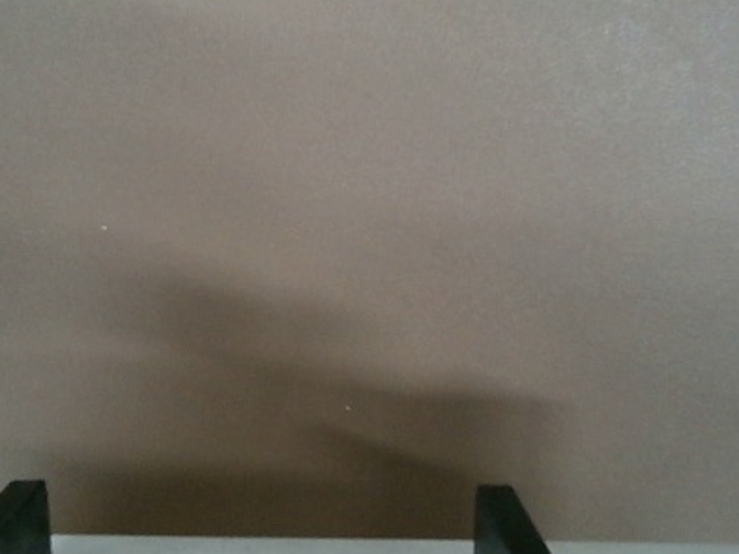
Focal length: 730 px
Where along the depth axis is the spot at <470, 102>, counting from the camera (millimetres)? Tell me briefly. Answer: The spot at <470, 102> is at a depth of 210 millimetres.
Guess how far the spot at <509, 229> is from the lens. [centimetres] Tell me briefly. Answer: The range from the camera to the spot at <509, 229> is 22.2 centimetres.
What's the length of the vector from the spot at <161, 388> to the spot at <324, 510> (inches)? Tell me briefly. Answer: The estimated distance from the spot at <324, 510> to the spot at <161, 388> is 2.8 inches.
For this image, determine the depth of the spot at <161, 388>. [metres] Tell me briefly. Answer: The camera sees the spot at <161, 388> at a depth of 0.237 metres.
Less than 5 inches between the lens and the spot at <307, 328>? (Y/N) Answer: N
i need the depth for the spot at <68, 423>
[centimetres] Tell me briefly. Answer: The spot at <68, 423> lies at roughly 24.0 centimetres from the camera.
